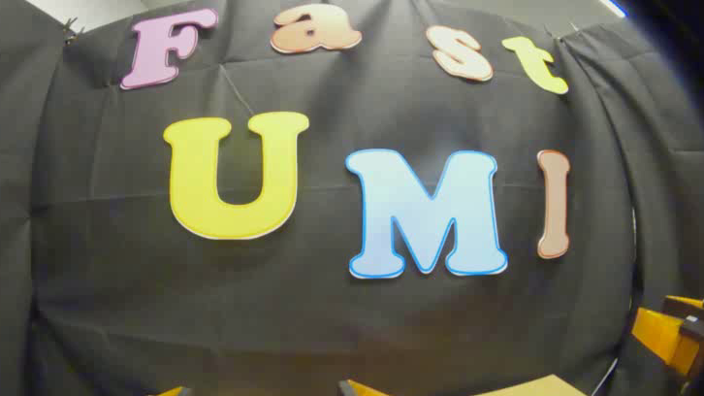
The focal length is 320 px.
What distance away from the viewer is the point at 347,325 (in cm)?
65.1

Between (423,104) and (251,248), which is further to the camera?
(423,104)

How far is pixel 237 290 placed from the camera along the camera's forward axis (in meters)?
0.636

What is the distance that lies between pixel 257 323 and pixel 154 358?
11.76 inches

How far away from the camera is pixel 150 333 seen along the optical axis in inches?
22.26

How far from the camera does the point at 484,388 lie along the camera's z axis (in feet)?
2.056

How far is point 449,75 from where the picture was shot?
92.8cm

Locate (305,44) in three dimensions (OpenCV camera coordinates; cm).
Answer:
(-11.1, -58.8, 91.9)

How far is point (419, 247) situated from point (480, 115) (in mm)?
526

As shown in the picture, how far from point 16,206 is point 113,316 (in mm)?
553

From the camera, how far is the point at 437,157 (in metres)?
0.819

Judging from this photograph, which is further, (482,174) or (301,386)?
(482,174)

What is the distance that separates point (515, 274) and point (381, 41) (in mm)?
883

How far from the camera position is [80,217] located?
2.055ft

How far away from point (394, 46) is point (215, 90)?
1.979 feet

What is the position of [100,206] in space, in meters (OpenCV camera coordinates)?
(-0.681, -0.002, 0.649)

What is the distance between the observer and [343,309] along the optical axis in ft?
2.173

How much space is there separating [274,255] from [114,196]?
0.494m

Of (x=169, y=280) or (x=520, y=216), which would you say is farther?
(x=520, y=216)

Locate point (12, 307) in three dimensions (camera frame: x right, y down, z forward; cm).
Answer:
(-92.3, 30.8, 40.7)

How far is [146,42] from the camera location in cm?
89.7
